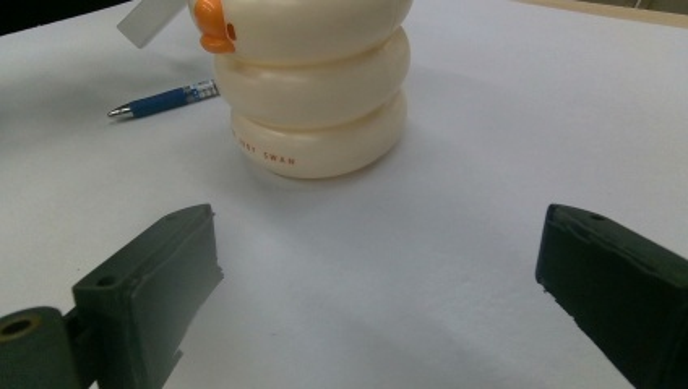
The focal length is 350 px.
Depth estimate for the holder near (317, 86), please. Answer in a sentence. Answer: Its depth is about 14.9cm.
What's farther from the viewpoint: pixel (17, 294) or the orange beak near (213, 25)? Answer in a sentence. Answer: Pixel (17, 294) is farther.
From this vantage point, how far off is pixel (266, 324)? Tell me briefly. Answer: Roughly 13.7cm.
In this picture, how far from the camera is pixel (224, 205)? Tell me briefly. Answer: Somewhere near 18.5cm.
